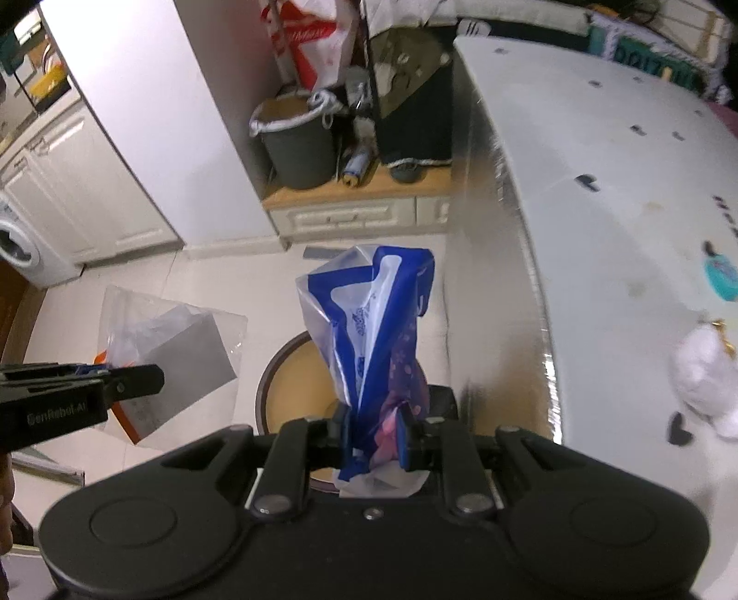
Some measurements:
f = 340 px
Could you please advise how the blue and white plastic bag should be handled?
Grip the thin plastic gently but securely so that it doesn't tear or slip.
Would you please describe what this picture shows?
A black gripper holds a blue and white plastic bag above a round, dark-rimmed container beside a pale worktop, with another clear bag held at the left and cabinets and a bucket behind.
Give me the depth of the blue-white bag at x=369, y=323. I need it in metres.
0.139 m
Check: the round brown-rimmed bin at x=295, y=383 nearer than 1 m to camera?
yes
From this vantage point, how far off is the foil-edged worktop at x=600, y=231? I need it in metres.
0.261 m
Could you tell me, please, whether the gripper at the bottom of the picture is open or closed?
Closed on a plastic bag
